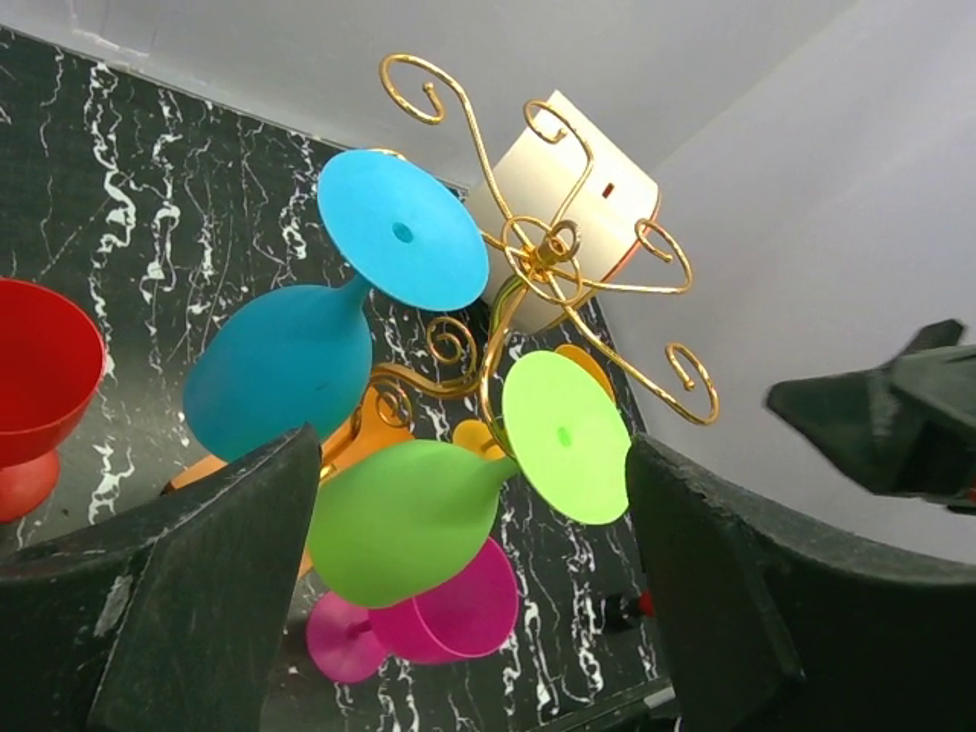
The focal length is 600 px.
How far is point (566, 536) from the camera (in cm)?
69.0
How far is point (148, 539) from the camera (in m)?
0.081
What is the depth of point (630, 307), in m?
1.009
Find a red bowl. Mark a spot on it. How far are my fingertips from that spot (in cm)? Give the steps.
Where the fingertips would meet: pixel (469, 446), depth ≈ 14.9 cm
Red bowl: pixel (52, 346), depth ≈ 32.3 cm
Forward = object depth − fingertip depth = 32.3 − 14.9 = 17.4 cm
Right of the fingertips ≈ -23.0 cm
Down from the fingertips ≈ -3.2 cm
Total distance = √(forward² + right² + down²) = √(17.4² + (-23.0)² + (-3.2)²) = 29.0 cm
